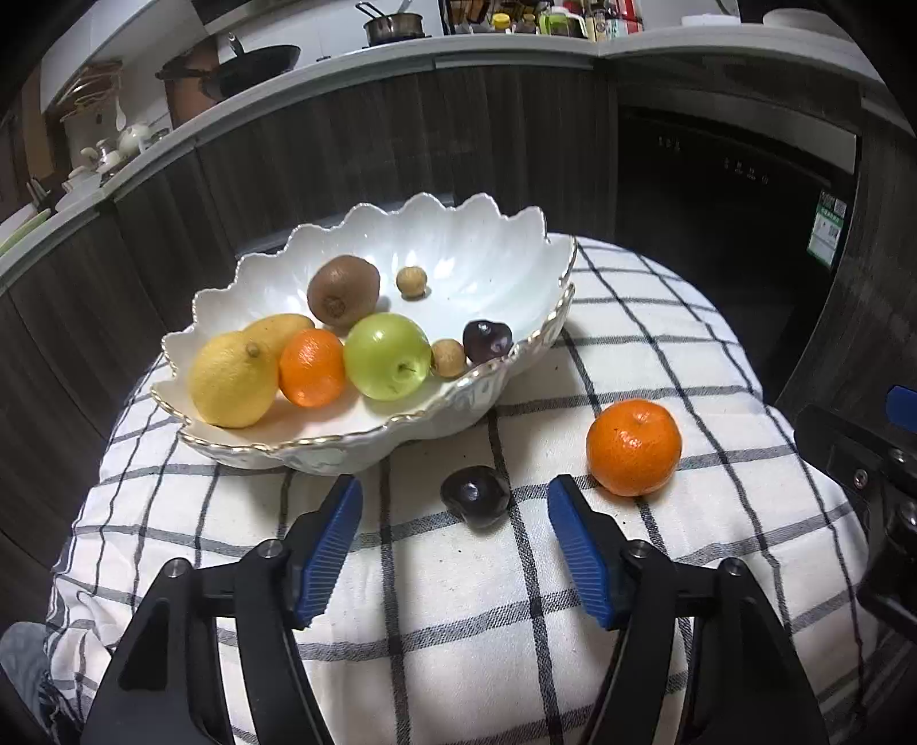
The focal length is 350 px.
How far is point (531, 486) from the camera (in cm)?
16.4
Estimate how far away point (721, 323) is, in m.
0.228
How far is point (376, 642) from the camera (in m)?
0.117
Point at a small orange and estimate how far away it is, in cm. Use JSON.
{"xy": [635, 438], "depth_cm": 13.4}
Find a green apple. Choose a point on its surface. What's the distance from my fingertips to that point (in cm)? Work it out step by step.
Where the fingertips would meet: at (453, 482), depth ≈ 13.1 cm
Green apple: at (387, 350), depth ≈ 17.8 cm
Forward = object depth − fingertip depth = 17.8 − 13.1 = 4.7 cm
Right of the fingertips ≈ -3.4 cm
Down from the fingertips ≈ -5.5 cm
Distance = √(forward² + right² + down²) = √(4.7² + (-3.4)² + (-5.5)²) = 8.0 cm
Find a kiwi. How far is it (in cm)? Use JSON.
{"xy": [342, 293], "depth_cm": 23.3}
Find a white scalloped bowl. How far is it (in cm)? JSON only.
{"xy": [494, 267], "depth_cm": 26.5}
